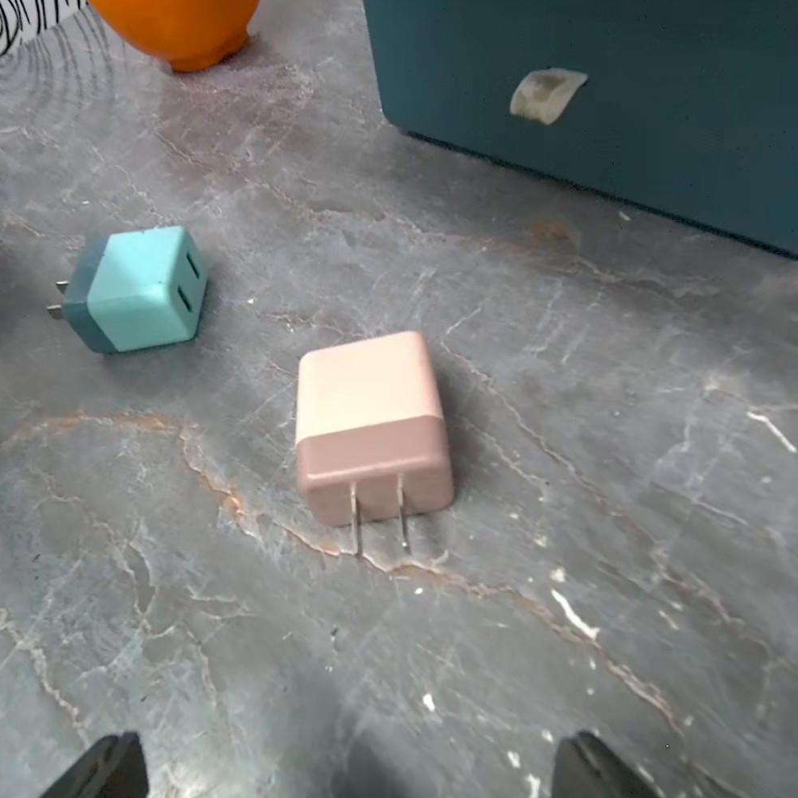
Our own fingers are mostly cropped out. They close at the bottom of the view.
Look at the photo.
lateral delta fingertips to the teal plug
No need to be exact.
Answer:
The left-right offset of the teal plug with respect to the end effector is 8 centimetres to the left.
Which way in the onboard image, up or down, gets the tool pointing at the teal plug?
Answer:
To be aimed dead at the teal plug, I should move in my camera view up.
Looking down the gripper's axis, how far ahead of the tips is the teal plug? No need to be exact.
Answer:
The gripper's remaining advance to be level with the teal plug is 14 centimetres.
